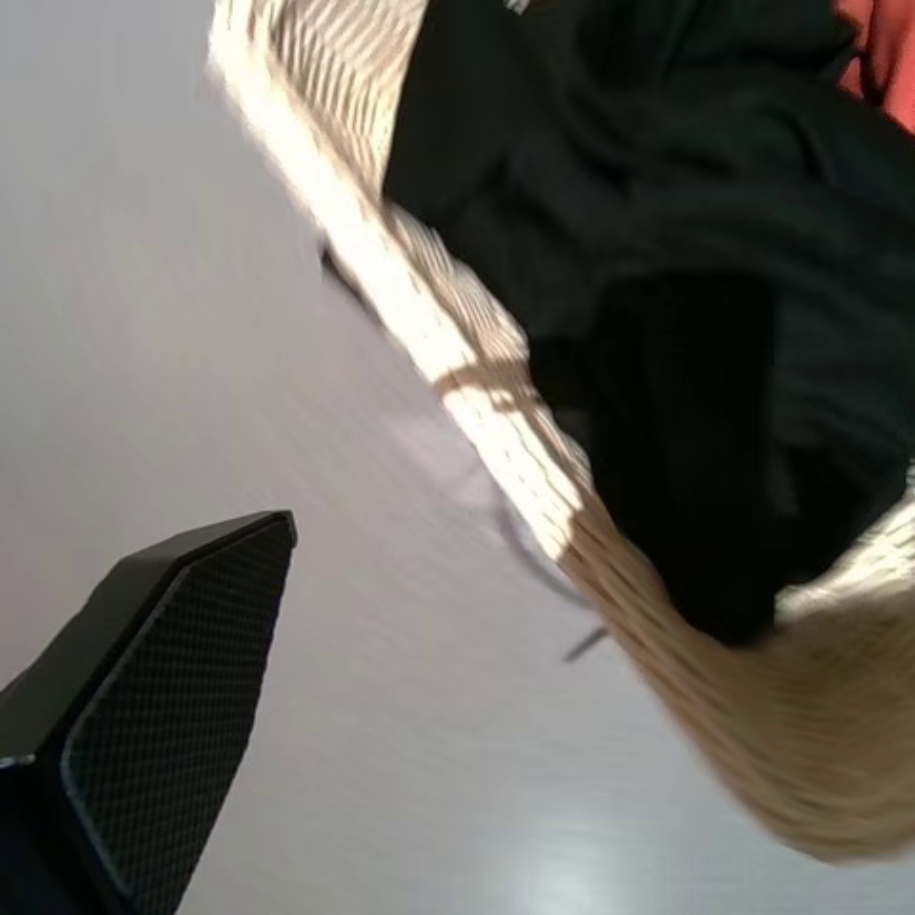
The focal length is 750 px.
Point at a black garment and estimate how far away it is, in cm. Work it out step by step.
Location: (772, 300)
Opposite edges: (535, 378), (896, 126)
Size in pixels = √((896 − 535)² + (378 − 126)²) = 440 px
True size ≈ 12.4 cm
Depth = focal length × true size / size in pixels = 750 × 12.4 / 440 = 21.1 cm
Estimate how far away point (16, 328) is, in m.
0.75
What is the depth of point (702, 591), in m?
0.23
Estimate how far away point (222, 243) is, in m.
0.69
